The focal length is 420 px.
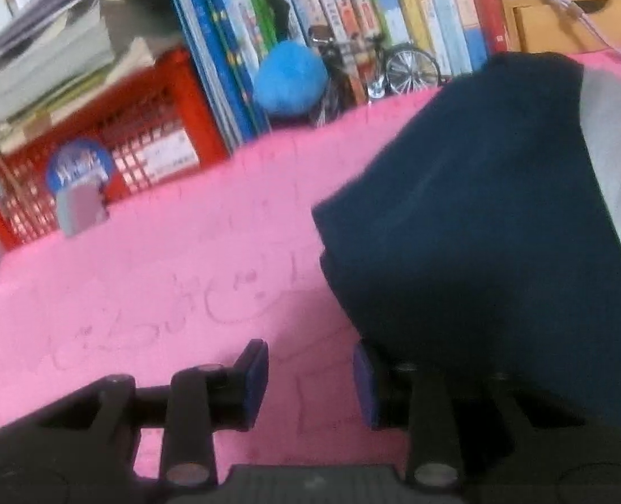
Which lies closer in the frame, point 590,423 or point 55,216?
point 590,423

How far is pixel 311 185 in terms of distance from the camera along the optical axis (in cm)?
32.6

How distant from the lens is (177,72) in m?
0.387

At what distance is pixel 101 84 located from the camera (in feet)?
1.067

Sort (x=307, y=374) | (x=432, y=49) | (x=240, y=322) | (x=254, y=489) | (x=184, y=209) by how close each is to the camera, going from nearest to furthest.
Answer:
(x=254, y=489) < (x=307, y=374) < (x=240, y=322) < (x=184, y=209) < (x=432, y=49)

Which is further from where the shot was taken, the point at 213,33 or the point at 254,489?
the point at 213,33

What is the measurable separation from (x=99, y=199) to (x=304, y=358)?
1.234ft

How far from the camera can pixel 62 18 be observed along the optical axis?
1.052 feet

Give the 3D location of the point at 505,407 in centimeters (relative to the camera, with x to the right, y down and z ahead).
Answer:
(3.8, 3.1, 7.3)

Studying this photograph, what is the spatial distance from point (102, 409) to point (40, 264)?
1.385 ft

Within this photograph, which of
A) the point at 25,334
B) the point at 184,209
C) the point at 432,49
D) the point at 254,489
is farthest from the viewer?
the point at 432,49

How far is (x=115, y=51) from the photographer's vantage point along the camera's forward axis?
32.5cm

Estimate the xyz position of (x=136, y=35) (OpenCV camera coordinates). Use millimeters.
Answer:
(-171, -211, 347)

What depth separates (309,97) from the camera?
15.47 inches

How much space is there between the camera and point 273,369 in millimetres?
184

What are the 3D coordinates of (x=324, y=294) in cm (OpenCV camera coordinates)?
(0.7, 2.2, 21.6)

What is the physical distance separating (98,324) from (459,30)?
0.481 m

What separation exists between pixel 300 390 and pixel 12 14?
0.478 m

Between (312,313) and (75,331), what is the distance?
18.1 centimetres

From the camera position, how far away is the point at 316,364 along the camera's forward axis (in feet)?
0.588

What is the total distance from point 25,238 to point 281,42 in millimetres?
416

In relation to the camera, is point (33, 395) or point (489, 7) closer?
point (33, 395)

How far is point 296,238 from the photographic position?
0.270 metres
